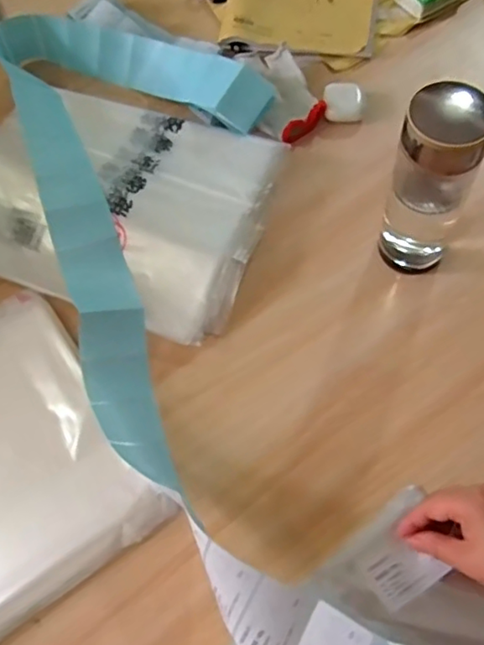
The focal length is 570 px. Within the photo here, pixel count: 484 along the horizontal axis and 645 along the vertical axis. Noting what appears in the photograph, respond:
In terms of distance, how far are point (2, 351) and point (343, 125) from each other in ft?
1.399

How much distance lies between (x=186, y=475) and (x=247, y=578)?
0.118 m

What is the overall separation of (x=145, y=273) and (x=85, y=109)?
8.72 inches

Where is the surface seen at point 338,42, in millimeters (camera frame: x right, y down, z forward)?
(116, -338, 668)

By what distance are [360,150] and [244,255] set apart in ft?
0.615

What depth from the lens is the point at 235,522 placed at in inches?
18.79

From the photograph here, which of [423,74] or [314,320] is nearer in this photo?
[314,320]

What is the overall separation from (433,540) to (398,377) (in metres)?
0.147

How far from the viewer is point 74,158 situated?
59.2 centimetres

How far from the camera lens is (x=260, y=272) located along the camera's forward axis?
0.562m

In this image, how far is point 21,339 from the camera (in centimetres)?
55.1

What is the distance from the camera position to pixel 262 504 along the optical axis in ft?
1.578

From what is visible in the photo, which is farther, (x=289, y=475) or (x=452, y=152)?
(x=289, y=475)

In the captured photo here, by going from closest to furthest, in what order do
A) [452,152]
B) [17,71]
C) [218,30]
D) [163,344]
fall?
[452,152] → [163,344] → [17,71] → [218,30]

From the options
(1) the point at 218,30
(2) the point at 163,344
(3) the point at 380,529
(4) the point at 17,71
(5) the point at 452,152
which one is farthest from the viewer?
(1) the point at 218,30

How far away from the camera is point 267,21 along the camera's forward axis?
688 mm

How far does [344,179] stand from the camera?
1.964 ft

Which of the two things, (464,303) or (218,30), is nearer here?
(464,303)

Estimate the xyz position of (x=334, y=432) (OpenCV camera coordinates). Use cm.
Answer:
(8.0, 9.5, 50.0)

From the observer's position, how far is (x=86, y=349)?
508 millimetres

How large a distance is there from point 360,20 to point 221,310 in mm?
413

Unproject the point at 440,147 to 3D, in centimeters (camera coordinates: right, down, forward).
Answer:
(14.2, -12.5, 39.5)

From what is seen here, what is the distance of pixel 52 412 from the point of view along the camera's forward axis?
0.514 m
